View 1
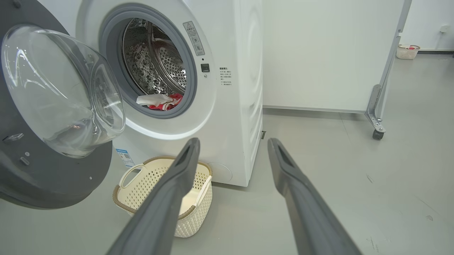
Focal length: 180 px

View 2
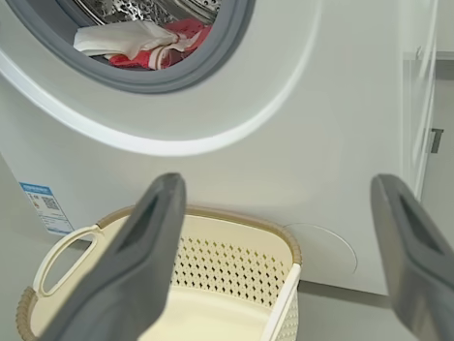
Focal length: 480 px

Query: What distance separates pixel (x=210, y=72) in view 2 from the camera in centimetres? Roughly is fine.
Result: That's 51 centimeters.
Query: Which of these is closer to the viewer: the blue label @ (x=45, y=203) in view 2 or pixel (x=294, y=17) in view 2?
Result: That would be pixel (x=294, y=17) in view 2.
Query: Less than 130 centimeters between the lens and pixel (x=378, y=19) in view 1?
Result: yes
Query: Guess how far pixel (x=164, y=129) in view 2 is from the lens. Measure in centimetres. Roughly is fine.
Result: Maybe 58 centimeters.
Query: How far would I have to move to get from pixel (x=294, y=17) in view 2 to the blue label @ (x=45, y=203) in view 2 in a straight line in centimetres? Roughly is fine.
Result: Just about 50 centimeters.
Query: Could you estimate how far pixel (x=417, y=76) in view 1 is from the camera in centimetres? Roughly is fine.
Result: It's about 155 centimeters away.
